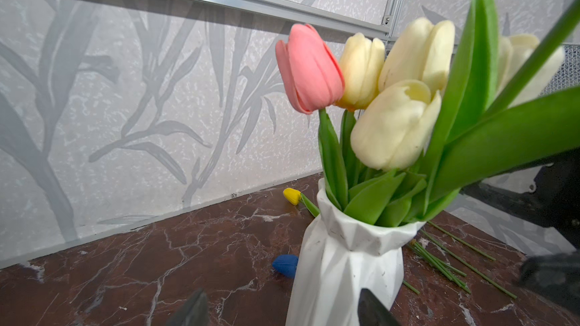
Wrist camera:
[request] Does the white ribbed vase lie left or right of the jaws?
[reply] Right
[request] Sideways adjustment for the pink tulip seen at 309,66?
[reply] 0.015 m right
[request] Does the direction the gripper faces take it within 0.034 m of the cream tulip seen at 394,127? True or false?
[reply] False
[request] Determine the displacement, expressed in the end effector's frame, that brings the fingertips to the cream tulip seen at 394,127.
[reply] 0.057 m right, then 0.056 m up, then 0.049 m forward
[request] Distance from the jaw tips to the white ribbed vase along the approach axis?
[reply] Approximately 0.046 m
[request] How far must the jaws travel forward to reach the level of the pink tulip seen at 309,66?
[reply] Approximately 0.066 m
